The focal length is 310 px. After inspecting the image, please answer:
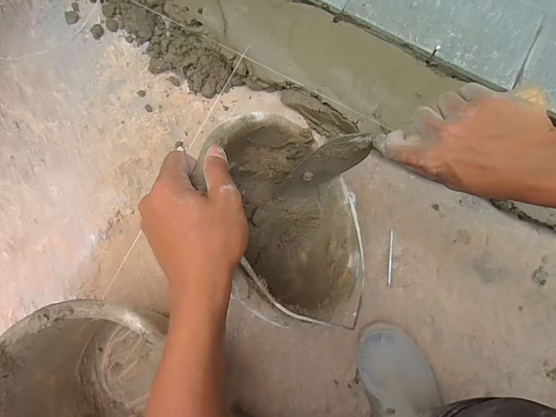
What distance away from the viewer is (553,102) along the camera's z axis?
19.52 inches

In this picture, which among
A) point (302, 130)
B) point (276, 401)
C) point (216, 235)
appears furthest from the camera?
point (276, 401)

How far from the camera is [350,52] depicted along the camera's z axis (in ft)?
1.70

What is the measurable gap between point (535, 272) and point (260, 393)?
494 millimetres

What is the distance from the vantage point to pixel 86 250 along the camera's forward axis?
52.5 centimetres

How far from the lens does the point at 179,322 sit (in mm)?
231

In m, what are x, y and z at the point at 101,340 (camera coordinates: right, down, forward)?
(-0.284, 0.213, 0.498)

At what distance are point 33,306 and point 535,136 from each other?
2.323 feet

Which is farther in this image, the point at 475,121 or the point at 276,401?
the point at 276,401

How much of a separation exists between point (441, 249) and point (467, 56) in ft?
1.05

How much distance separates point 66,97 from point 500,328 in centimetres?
83.5

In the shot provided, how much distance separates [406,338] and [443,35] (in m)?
0.49

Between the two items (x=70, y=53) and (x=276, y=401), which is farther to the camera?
(x=70, y=53)

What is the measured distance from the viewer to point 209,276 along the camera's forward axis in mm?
233

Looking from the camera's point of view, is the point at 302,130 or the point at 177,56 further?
the point at 177,56

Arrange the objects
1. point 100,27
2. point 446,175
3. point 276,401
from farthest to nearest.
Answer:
point 100,27, point 276,401, point 446,175

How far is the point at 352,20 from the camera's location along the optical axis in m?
0.53

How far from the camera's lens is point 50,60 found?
0.55m

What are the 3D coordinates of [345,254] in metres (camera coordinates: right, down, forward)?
(0.095, 0.064, 0.435)

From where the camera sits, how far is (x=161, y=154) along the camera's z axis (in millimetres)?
544

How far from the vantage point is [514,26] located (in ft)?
1.67

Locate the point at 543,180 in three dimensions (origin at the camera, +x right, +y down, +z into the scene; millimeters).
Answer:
(218, -23, 254)

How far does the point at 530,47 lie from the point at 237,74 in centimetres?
48.4
